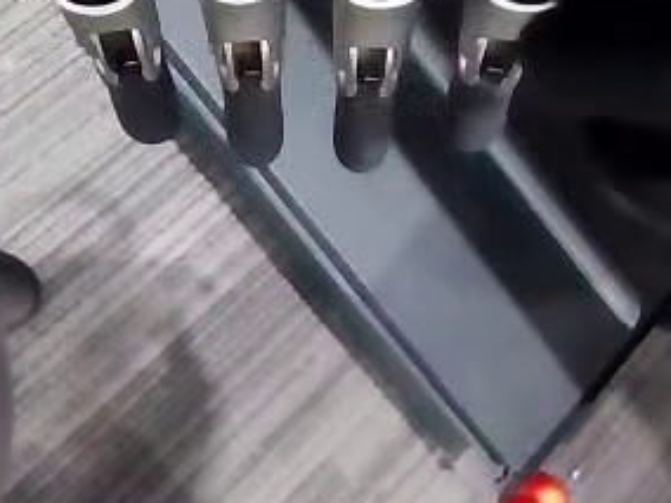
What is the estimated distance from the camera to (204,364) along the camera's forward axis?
0.598 m

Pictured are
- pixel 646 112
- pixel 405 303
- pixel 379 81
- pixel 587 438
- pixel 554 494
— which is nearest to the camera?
pixel 646 112

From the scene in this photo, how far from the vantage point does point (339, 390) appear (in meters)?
0.637

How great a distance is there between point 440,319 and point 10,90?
0.370 m

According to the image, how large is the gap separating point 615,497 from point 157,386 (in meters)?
0.485

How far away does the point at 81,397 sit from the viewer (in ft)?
1.840

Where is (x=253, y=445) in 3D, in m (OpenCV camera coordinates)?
(-0.070, 0.168, 0.605)

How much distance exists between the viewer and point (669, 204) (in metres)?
0.071

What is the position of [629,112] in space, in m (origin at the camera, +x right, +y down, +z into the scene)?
(0.027, -0.013, 0.068)

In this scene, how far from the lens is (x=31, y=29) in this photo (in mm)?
572

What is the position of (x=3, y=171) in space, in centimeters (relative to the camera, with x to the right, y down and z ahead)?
(-25.3, -6.0, 55.8)

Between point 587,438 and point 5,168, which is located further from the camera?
point 587,438

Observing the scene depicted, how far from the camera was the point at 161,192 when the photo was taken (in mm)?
601

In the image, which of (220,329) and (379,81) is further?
(220,329)

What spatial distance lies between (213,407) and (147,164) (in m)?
0.209

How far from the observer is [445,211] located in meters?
0.537

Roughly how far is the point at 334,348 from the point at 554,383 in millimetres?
193

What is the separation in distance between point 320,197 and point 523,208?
6.47 inches

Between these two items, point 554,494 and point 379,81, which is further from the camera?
point 554,494

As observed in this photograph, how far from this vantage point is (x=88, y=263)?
0.575 m

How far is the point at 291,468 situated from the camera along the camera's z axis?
2.013 feet

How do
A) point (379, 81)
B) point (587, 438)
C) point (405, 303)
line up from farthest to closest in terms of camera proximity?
point (587, 438) → point (405, 303) → point (379, 81)

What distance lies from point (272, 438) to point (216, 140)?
0.260 meters
